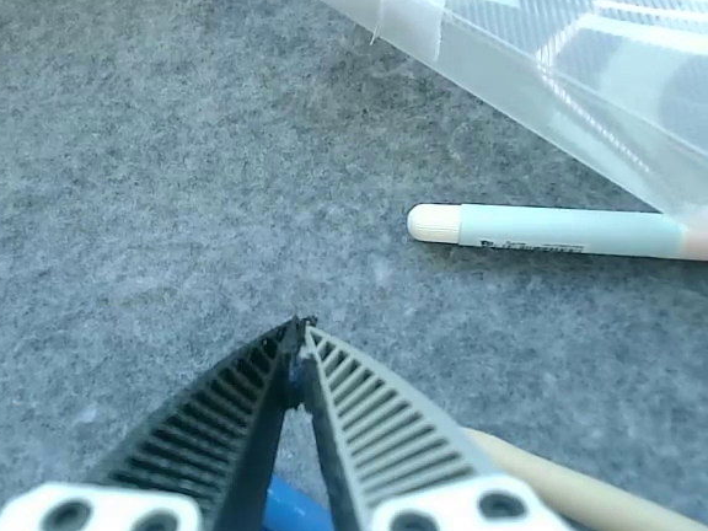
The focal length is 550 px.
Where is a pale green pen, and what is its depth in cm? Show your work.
Location: (550, 231)
Opposite edges: (557, 251), (559, 209)
Span in pixels = √((559 − 557)² + (251 − 209)²) = 42 px
True span ≈ 1.3 cm
Depth = focal length × true span ÷ span in pixels = 550 × 1.3 ÷ 42 = 17.0 cm
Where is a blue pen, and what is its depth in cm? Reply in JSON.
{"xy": [293, 521], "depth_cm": 14.5}
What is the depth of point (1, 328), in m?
0.20
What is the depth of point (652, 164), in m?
0.18
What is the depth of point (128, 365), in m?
0.18
